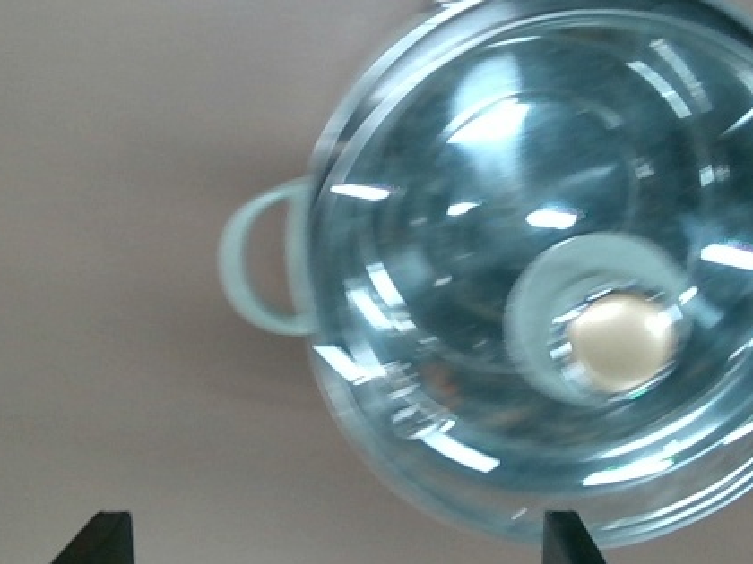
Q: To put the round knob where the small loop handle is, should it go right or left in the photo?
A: left
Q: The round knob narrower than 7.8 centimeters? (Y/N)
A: Y
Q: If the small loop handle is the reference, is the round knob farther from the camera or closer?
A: closer
